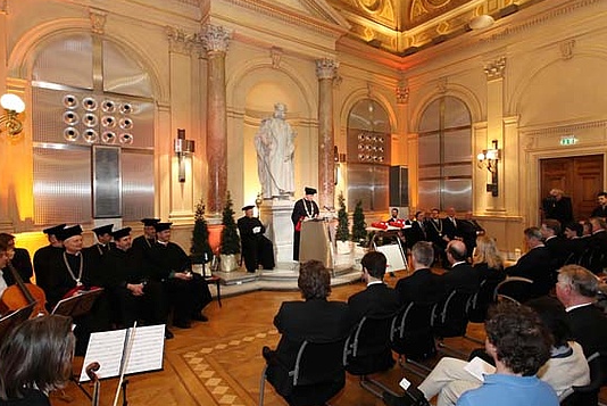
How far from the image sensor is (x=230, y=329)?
479 cm

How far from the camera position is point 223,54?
8311 millimetres

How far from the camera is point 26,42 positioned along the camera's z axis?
6.77 metres

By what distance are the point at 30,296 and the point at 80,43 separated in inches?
232

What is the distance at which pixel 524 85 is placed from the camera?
9.33 m

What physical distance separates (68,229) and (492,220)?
966cm

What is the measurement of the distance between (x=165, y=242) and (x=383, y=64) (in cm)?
961

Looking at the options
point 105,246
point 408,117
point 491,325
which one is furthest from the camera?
point 408,117

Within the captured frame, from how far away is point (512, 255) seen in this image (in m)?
9.55

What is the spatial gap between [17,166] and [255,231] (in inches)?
168

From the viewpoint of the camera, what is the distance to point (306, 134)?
10.2m

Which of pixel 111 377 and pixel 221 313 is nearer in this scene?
pixel 111 377

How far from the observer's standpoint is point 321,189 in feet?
33.4

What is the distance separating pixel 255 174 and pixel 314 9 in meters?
4.52

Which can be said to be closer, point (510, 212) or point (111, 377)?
point (111, 377)

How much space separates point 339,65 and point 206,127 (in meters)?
4.83

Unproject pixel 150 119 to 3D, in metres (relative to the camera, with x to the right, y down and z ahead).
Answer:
(-3.24, -1.77, 8.08)

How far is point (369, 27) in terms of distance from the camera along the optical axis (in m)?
11.8

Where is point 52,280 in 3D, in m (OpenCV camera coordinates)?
(-2.66, 0.82, 4.11)

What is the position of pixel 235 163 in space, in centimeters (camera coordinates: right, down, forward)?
(-159, -95, 895)

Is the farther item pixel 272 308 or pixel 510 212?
pixel 510 212

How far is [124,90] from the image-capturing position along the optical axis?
778cm

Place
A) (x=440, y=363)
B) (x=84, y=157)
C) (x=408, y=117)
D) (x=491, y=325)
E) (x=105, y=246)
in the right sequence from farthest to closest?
(x=408, y=117) > (x=84, y=157) > (x=105, y=246) > (x=440, y=363) > (x=491, y=325)
